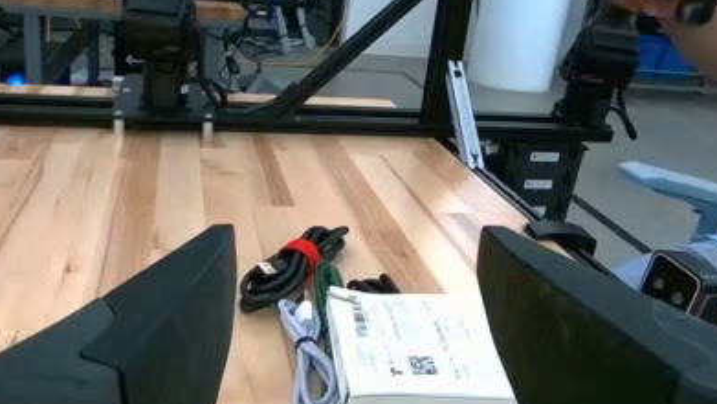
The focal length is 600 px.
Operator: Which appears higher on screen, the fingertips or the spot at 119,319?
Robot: the fingertips
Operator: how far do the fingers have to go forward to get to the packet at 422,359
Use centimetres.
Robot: 15.4
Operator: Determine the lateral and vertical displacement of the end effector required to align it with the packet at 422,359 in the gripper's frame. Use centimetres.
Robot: 4.9 right / 15.0 down
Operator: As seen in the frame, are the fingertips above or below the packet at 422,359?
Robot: above
